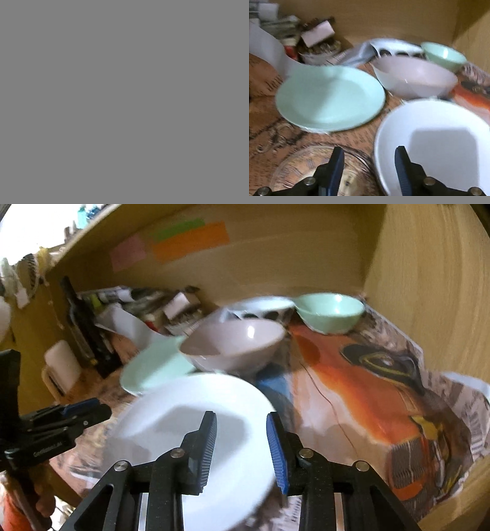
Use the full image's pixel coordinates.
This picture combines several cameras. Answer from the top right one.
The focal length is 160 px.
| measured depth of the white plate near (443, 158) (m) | 0.179 |
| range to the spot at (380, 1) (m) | 0.387 |
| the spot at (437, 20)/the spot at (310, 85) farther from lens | spot at (437, 20) |
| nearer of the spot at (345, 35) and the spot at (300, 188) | spot at (300, 188) |
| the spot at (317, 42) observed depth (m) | 0.345 |
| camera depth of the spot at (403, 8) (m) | 0.414 |
